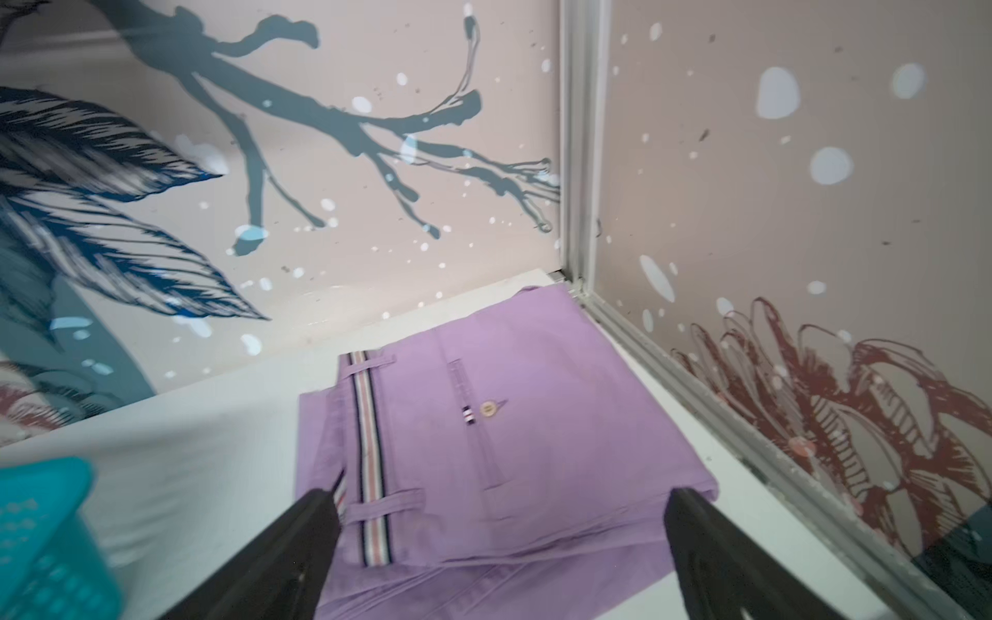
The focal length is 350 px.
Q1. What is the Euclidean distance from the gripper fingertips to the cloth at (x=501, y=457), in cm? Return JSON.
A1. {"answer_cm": 18.7}

